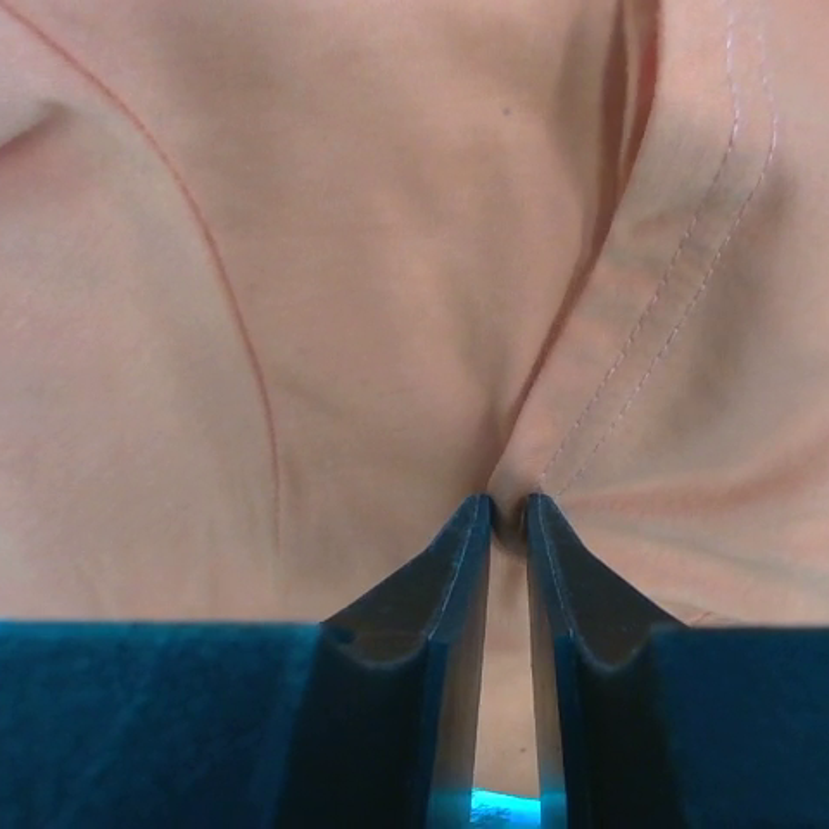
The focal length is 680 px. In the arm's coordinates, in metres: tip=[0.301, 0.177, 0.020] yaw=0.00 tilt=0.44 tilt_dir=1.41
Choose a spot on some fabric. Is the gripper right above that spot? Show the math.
Fabric: pixel (695, 268)
Spot straight below the gripper: (506, 506)
Offset right in the image ~ 0.035 m
Offset up in the image ~ 0.053 m
Image right, in the arm's axes = (cos(yaw), sin(yaw)) = (cos(0.00), sin(0.00)) = (1.000, 0.000)
Image up, in the arm's axes = (-sin(yaw), cos(yaw)) = (0.000, 1.000)
Move = offset right * image right + offset up * image up = 0.035 * (1.000, 0.000) + 0.053 * (0.000, 1.000) = (0.035, 0.053) m
New position = tip + move = (0.301, 0.177) + (0.035, 0.053) = (0.336, 0.230) m
Length of the move = sqrt(0.035**2 + 0.053**2) = 0.064 m
Lined up (within 0.02 m)? 0.064 >= 0.02, so no
